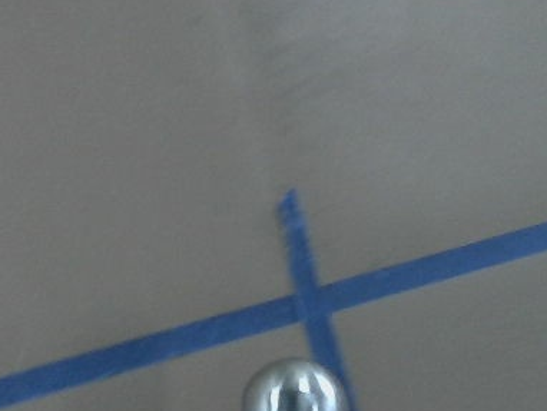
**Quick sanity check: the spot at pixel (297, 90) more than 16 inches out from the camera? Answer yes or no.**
no

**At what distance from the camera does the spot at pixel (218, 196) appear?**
roughly 9.9 inches

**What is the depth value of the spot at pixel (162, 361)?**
roughly 9.2 inches

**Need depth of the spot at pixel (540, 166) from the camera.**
roughly 10.4 inches

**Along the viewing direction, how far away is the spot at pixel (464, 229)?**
roughly 9.9 inches

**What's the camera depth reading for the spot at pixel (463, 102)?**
roughly 10.6 inches

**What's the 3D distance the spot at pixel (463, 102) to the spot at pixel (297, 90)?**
roughly 2.6 inches

